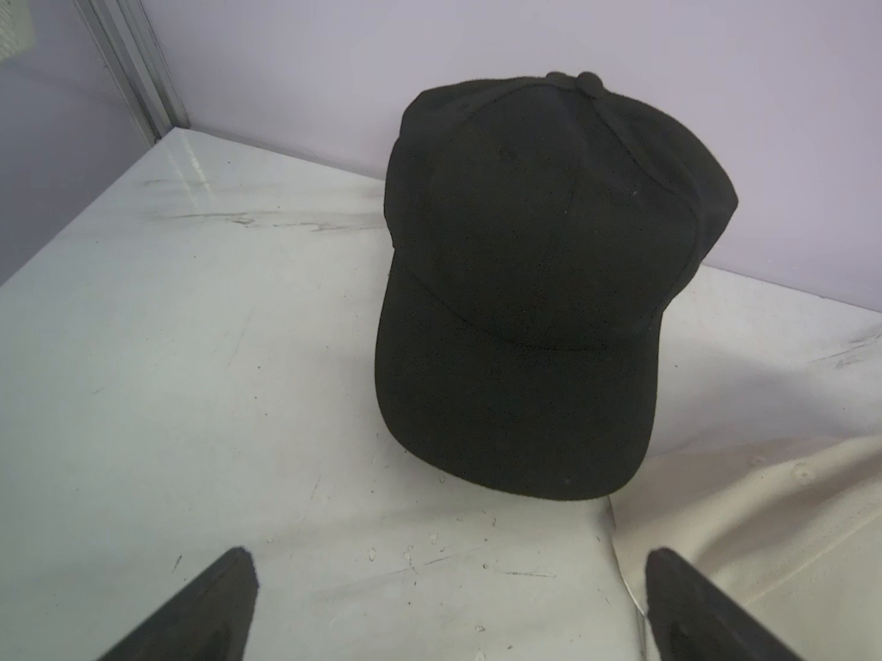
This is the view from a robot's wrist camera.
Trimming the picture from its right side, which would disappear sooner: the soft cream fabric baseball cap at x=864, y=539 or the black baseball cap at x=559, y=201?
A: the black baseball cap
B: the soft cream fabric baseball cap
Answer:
B
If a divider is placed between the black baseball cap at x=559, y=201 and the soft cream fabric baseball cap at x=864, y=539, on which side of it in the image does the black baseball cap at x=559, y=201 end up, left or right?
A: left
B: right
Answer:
A
